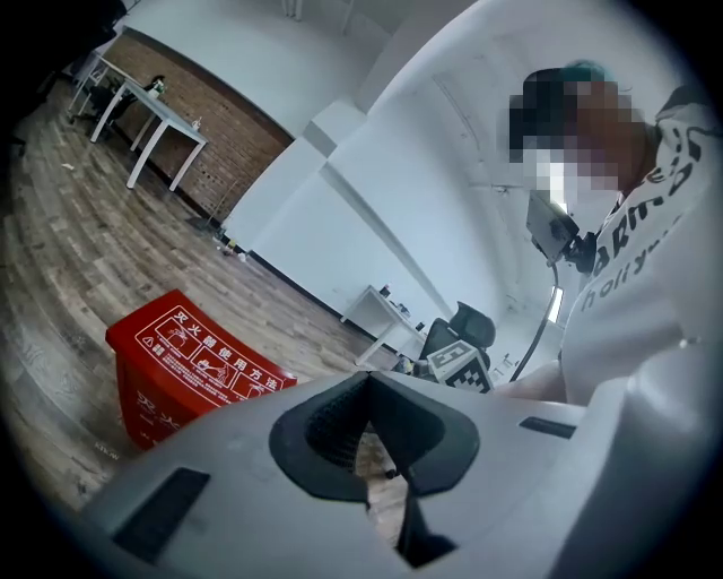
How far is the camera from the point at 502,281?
349.9 cm

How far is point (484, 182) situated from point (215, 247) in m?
3.525

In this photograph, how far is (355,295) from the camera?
2.563 m

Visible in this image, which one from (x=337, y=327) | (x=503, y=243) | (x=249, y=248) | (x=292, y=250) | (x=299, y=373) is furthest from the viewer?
(x=503, y=243)

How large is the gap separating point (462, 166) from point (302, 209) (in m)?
2.420

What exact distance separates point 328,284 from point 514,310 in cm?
488.2

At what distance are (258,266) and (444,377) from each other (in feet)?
7.214

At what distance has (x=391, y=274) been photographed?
8.556ft

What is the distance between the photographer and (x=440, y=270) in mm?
2731

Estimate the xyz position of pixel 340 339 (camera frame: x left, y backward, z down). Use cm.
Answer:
(30.9, -206.1, 63.9)

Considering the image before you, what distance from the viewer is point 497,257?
310.2cm

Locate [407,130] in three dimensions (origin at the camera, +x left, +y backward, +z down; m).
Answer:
(-0.530, -1.698, -2.011)

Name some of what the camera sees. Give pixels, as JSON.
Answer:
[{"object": "red box", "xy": [191, 362]}]

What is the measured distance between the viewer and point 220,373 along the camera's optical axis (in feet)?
0.790

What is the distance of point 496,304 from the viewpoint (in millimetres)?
3801

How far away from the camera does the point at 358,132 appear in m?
1.576

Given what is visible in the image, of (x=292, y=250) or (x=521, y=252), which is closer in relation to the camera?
(x=292, y=250)

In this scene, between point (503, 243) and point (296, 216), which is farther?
point (503, 243)
